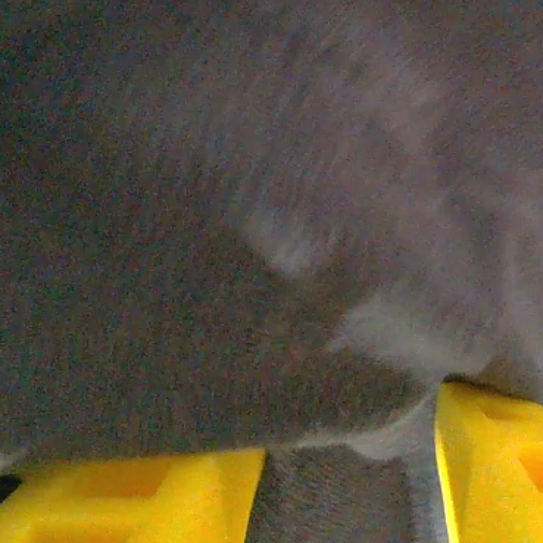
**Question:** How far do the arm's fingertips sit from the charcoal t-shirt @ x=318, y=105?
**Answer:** 50 millimeters.

